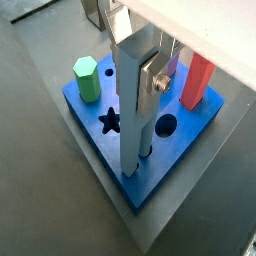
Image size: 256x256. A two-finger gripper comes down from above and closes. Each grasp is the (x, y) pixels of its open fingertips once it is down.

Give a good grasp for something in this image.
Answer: [[72, 89], [105, 78]]

